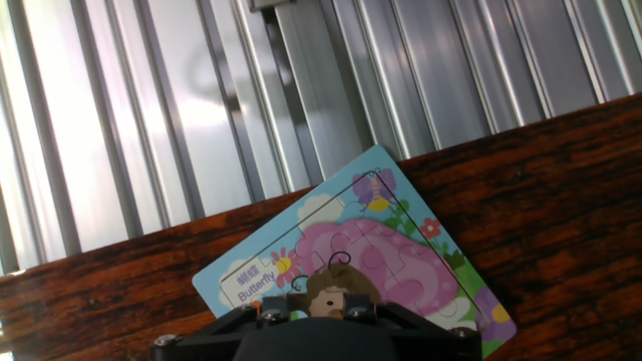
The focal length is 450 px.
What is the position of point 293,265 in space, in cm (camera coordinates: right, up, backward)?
(-1.9, -5.6, -28.5)

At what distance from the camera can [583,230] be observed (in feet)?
0.978

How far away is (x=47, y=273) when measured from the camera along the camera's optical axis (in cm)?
28.5

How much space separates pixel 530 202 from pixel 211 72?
0.227 m

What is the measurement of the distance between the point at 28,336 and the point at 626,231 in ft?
1.270

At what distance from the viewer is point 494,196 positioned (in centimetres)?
29.8

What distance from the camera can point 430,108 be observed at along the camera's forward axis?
0.998ft

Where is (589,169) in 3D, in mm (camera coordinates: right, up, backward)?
(176, 4, -302)

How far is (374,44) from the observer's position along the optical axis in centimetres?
30.7

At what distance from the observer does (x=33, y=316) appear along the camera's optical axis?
11.10 inches

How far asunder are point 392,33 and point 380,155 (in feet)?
0.282

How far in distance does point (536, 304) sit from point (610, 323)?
50 millimetres

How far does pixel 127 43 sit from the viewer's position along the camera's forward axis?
0.303 metres

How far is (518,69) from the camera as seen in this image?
30.9 cm

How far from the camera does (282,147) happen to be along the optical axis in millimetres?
299

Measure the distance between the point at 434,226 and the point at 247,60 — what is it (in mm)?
165

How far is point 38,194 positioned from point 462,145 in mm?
277

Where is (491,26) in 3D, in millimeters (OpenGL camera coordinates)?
(114, 102, -311)
